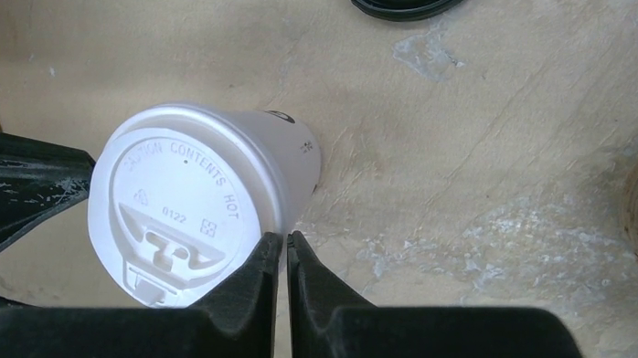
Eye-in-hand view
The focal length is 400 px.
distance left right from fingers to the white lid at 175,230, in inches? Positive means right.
-1.7
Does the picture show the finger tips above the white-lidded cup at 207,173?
no
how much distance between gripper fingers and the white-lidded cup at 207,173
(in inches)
1.5
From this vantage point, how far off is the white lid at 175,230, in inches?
6.2
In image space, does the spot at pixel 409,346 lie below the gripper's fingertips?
yes
